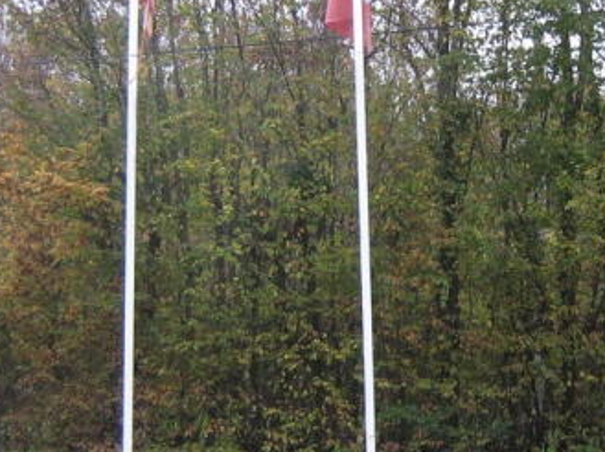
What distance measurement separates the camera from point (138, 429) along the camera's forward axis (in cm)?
2188

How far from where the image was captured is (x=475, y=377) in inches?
834

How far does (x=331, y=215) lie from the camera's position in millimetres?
21134

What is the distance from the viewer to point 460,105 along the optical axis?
830 inches

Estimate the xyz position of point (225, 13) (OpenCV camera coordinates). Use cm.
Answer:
(-136, -377, 2283)

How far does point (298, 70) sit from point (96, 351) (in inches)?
231

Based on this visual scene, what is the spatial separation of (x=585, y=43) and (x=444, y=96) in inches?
98.0

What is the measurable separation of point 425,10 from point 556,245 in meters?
4.66

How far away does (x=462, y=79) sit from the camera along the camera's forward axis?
842 inches

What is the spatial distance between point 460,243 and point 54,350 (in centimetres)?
703

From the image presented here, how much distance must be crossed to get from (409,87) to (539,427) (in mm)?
6134

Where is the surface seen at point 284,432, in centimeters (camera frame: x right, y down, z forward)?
(-30, 342, 2122)

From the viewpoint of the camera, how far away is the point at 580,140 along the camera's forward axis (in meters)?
20.6

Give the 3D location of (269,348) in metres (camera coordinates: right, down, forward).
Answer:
(-0.54, 2.03, 21.32)

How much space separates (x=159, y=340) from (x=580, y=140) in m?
7.73

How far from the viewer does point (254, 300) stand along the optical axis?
21407 millimetres

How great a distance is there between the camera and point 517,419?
21.4m

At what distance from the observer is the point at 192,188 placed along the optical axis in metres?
21.5
